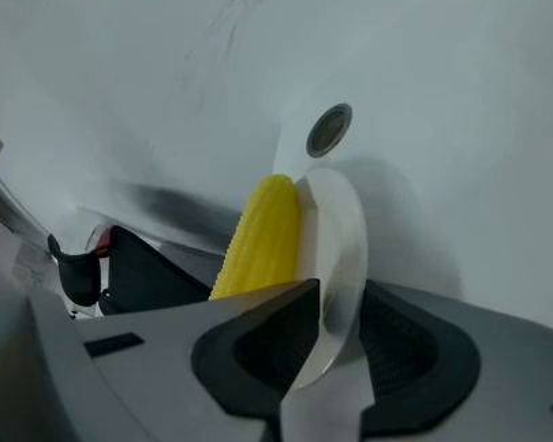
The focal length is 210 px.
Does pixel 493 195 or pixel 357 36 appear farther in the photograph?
pixel 357 36

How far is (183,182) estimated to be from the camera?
0.546 meters

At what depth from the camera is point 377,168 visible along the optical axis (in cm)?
12.9

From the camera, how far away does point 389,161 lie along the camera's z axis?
12.0cm

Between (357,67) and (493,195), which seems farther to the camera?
(357,67)

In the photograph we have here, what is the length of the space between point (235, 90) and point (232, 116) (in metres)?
0.052

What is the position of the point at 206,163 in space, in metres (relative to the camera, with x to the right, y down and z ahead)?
(-0.159, -0.124, 0.460)

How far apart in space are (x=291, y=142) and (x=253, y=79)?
0.371 ft

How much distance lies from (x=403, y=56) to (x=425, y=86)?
0.060 metres

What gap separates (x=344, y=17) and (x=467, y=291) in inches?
11.41

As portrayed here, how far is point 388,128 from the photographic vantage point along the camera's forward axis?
128 mm

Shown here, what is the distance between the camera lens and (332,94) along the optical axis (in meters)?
0.215

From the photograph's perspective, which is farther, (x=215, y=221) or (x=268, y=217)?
(x=215, y=221)

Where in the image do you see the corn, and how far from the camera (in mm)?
(262, 236), 147 mm

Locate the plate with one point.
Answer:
(340, 242)

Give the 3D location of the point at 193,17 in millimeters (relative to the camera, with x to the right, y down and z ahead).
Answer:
(-129, -249, 192)

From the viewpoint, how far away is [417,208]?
96mm

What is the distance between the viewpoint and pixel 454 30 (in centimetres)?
8.1

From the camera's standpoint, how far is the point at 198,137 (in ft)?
1.277
